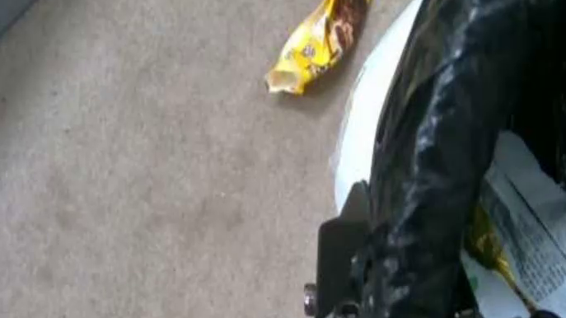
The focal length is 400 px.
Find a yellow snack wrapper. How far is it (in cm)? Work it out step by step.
Position in the image: (332, 20)
Endpoints: (319, 3), (363, 28)
Size in the image = sqrt((363 - 319)^2 + (28 - 3)^2) = 51 px
Physical size ≈ 5.5 cm
Distance from the camera = focal length * physical size / size in the image = 400 * 5.5 / 51 = 43.1 cm
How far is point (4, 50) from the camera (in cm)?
51.9
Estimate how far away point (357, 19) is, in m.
0.464
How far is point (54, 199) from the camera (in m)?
0.456
